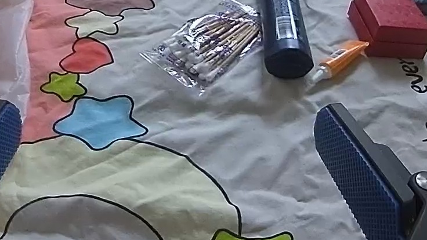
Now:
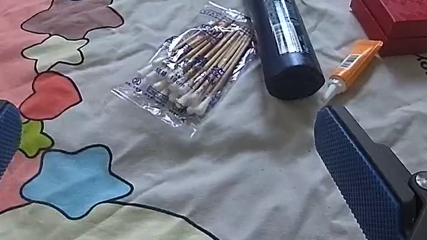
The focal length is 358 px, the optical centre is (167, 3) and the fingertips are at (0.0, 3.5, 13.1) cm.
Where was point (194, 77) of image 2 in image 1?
[208, 51]
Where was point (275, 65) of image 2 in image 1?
[273, 48]
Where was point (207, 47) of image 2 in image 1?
[221, 31]
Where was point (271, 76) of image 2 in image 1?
[269, 56]
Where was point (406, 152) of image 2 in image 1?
[377, 133]
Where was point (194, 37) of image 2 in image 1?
[211, 21]
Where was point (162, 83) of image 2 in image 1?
[182, 52]
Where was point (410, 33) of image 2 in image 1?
[394, 38]
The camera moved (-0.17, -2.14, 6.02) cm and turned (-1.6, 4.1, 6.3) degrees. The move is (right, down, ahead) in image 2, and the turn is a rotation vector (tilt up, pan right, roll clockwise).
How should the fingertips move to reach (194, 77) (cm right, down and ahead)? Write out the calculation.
In image 1: (208, 51)
Lens distortion: small
With the camera's turn undone = (208, 51) rotated by (1.6, -4.1, -6.3) degrees = (187, 37)
Disparity in y = 37 - 77 = -40 px
Pixels from centre = 37 - 3 = 34 px
Depth = (focal length · move down - pixels from centre · move ahead) / disparity = (358 · (-2.14) - 34 · 6.02) / (-40) = (-766.12 - 204.68) / (-40) = -970.8 / (-40) = 24.3 cm
Right of the camera = (x - centre x) · depth / focal length = (194 - 167) · 24.3 / 358 = 1.8 cm
Down from the camera = (y - centre y) · depth / focal length = (77 - 3) · 24.3 / 358 = 5.0 cm
Offset = (right, down, depth) - fingertips = (1.8, 5.0, 24.3) - (0.0, 3.5, 13.1) = (1.8, 1.5, 11.2) cm
Is that point where the fingertips would close? no
